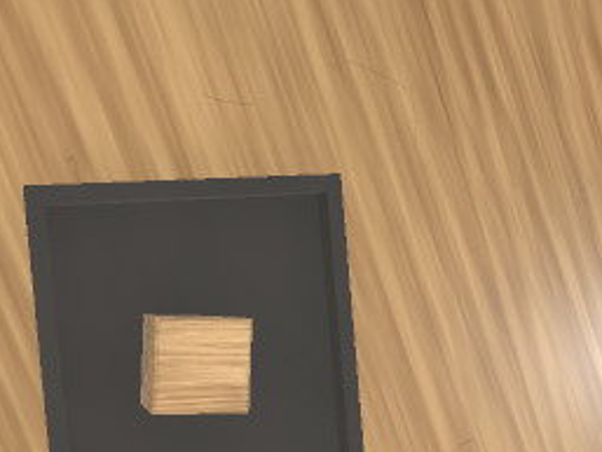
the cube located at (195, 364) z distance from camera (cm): 29.3
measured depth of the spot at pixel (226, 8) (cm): 34.7
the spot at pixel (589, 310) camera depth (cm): 39.3
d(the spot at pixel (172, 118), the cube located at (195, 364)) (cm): 10.3
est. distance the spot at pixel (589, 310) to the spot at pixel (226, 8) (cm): 22.2
